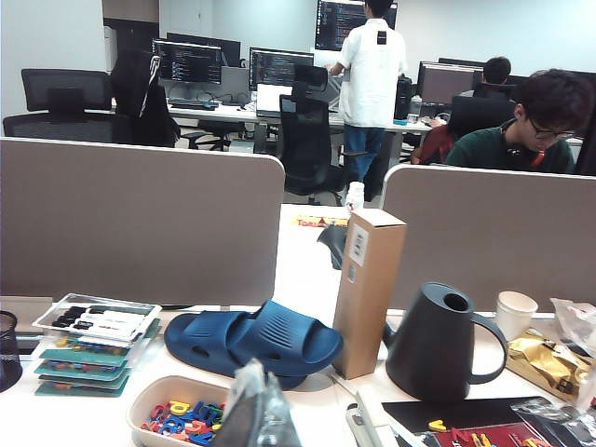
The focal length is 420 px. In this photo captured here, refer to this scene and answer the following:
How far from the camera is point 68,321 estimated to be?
0.715 meters

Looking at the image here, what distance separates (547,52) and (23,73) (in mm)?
4590

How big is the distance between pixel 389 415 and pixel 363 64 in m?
2.857

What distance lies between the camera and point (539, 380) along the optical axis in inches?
30.52

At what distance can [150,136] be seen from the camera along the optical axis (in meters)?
2.733

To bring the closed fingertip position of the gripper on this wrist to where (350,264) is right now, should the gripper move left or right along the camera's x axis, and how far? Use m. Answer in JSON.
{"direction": "right", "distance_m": 0.087}

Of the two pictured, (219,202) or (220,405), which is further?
(219,202)

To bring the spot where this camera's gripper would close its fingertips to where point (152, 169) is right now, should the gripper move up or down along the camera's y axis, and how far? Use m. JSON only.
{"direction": "up", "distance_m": 0.132}

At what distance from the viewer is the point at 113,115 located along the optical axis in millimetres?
1780

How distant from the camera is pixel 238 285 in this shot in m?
0.868

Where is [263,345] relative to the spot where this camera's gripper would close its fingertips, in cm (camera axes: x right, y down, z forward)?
(-5.7, 16.3, 59.5)

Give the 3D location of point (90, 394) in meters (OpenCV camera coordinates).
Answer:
(-0.332, 0.269, 0.665)

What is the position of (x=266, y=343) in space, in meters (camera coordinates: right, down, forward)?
(-0.059, 0.196, 0.689)

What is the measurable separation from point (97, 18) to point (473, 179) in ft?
8.808

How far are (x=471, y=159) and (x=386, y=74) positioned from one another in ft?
5.791

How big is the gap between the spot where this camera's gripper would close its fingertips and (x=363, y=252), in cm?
57.9

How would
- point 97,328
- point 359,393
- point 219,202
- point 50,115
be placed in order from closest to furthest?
point 359,393, point 97,328, point 219,202, point 50,115

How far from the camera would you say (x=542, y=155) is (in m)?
1.563

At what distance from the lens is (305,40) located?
444.3 centimetres

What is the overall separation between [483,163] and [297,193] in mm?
1723

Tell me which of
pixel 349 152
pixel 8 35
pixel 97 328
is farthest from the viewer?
pixel 349 152

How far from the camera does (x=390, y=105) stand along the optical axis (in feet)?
10.684

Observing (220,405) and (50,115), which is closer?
(220,405)

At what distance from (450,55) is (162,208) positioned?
449.6cm

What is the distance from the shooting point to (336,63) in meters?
3.220

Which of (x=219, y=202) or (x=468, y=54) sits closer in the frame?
(x=219, y=202)

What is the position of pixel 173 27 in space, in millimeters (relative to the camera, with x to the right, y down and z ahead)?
(-1424, -2140, 4676)
